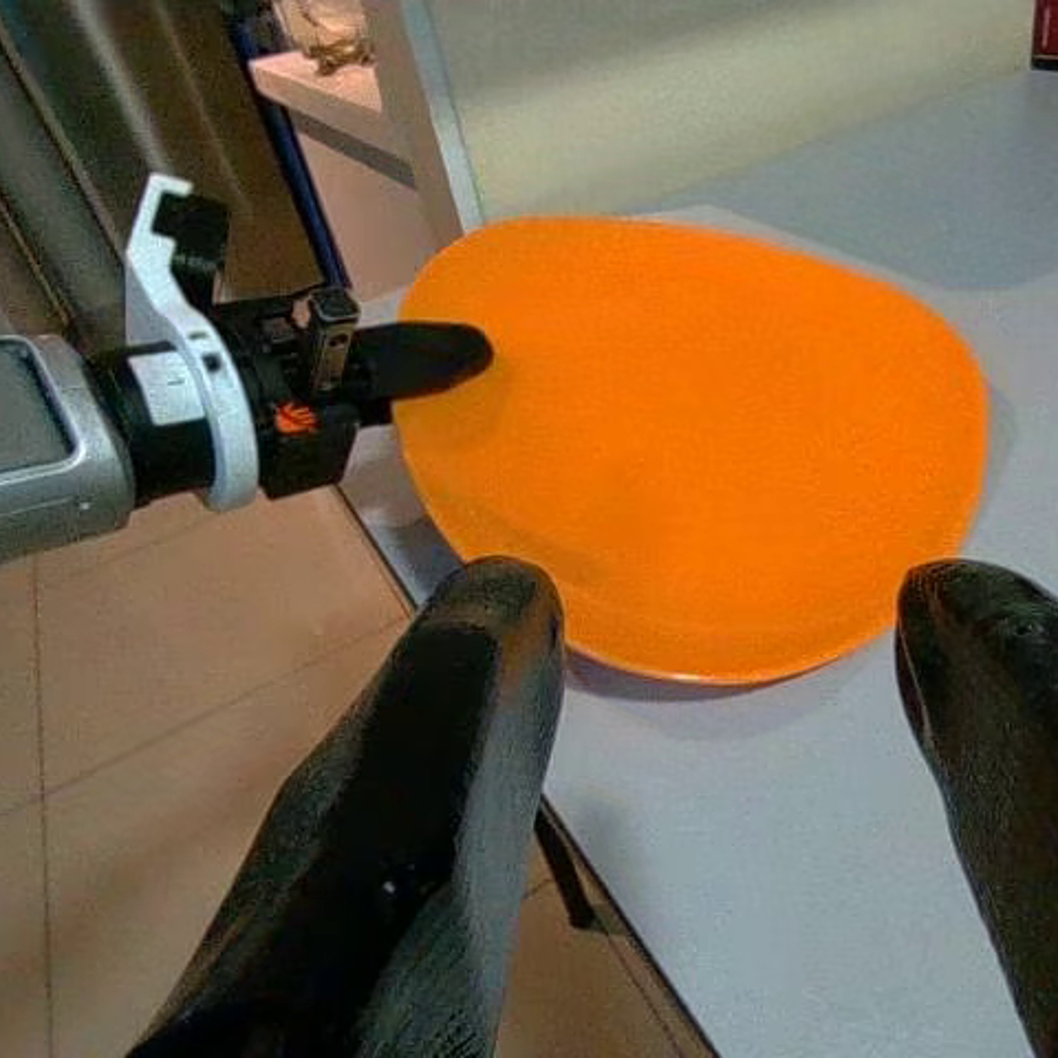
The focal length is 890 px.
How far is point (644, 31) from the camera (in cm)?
62.0
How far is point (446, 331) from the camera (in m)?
0.318
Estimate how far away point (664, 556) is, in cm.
29.2
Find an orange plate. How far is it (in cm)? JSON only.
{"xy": [717, 428], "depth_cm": 33.0}
